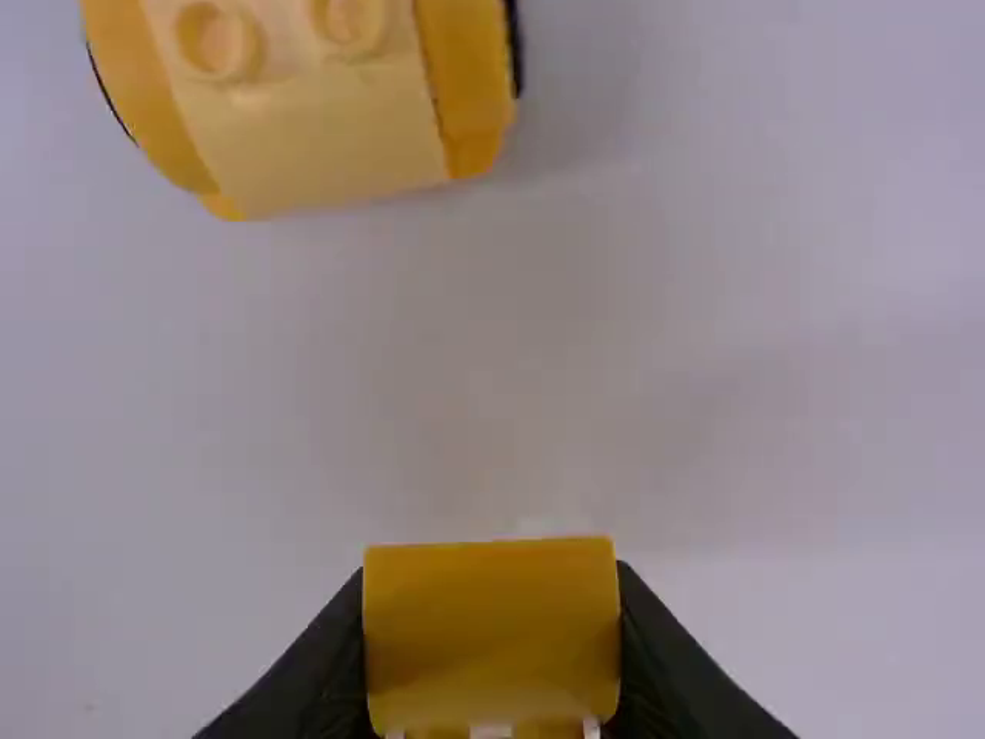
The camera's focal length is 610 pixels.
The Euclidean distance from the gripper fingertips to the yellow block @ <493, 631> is 0.021m.
